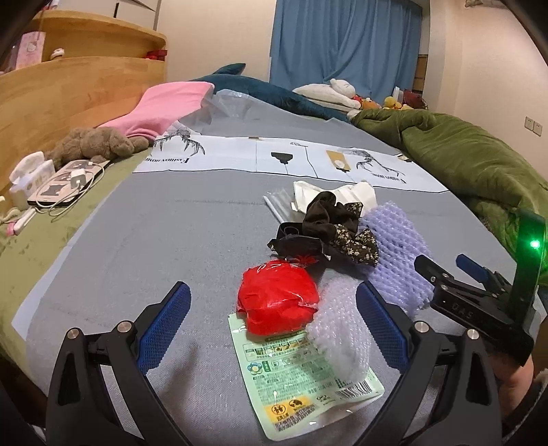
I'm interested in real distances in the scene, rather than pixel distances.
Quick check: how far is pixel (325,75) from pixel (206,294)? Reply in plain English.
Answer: The vector from pixel (325,75) to pixel (206,294) has a length of 214.9 cm.
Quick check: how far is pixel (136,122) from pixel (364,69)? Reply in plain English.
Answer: The vector from pixel (136,122) to pixel (364,69) has a length of 201.8 cm.
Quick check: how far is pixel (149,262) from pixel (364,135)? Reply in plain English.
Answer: The vector from pixel (149,262) to pixel (364,135) has a length of 105.3 cm.
